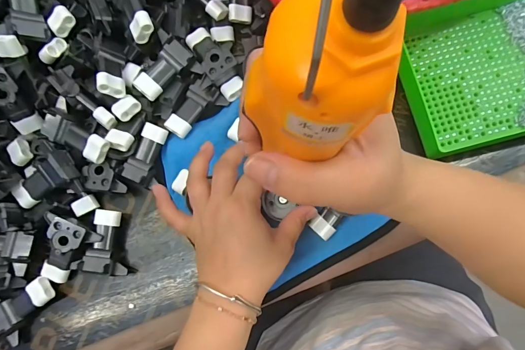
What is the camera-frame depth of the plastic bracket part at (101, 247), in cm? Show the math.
Edge pixels: (103, 209), (103, 274)
Actual size parallel to the image plane ≈ 6.6 cm
Size in pixels = 274 - 209 = 65 px
Focal length ≈ 330 px
Distance from the camera = focal length · actual size / size in pixels = 330 · 6.6 / 65 = 33.5 cm
